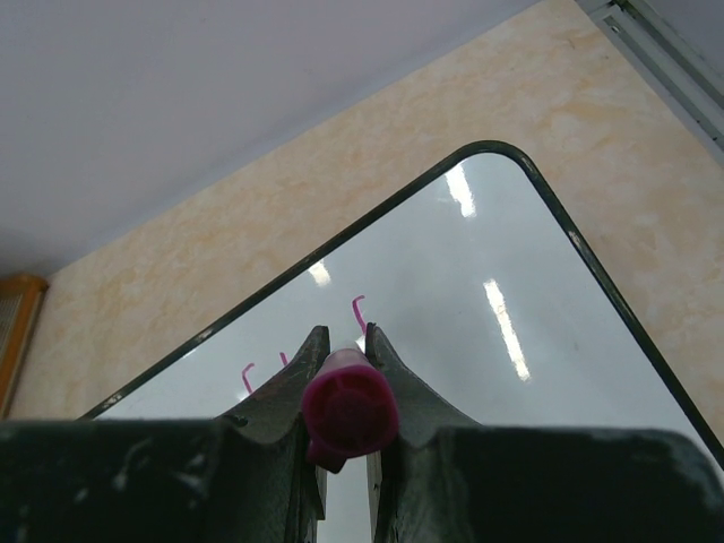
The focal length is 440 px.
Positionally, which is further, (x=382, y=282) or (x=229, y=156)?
(x=229, y=156)

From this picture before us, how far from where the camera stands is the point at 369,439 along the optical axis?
0.239 ft

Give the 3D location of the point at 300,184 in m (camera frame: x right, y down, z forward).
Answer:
(-0.075, -0.109, 0.538)

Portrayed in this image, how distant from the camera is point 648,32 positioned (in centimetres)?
42.6

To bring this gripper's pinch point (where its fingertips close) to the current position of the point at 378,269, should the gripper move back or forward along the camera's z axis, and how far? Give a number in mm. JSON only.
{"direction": "forward", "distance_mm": 71}

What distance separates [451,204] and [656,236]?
0.234 meters

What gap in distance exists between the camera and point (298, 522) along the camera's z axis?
6.8 centimetres

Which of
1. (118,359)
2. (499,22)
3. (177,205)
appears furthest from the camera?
(177,205)

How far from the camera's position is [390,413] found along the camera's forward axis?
7.2 cm

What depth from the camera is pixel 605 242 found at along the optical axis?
0.360 m

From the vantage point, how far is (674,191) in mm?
353

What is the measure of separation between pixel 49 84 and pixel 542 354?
53.6 cm

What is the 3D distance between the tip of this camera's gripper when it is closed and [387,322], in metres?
0.076

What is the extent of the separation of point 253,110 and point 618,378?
19.40 inches

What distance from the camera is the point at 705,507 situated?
3.1 cm

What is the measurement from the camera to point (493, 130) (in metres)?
0.451

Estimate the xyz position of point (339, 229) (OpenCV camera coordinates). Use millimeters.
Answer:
(-24, -50, 485)

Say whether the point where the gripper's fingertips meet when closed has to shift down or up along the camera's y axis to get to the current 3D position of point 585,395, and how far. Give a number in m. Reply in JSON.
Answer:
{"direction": "down", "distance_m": 0.036}

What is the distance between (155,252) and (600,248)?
0.538m

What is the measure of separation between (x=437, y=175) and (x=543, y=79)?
32.2 centimetres

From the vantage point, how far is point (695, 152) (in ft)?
1.177

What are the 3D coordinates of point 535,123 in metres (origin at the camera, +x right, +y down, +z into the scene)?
(0.171, -0.149, 0.433)

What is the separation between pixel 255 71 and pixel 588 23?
36.0 cm

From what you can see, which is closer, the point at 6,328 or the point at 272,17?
the point at 272,17

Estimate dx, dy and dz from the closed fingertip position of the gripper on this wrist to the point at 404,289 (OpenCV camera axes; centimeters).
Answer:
(2.5, -1.3, 6.9)

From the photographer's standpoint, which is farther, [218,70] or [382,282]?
[218,70]

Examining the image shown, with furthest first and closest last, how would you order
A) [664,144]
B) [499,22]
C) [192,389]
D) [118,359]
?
1. [118,359]
2. [499,22]
3. [664,144]
4. [192,389]
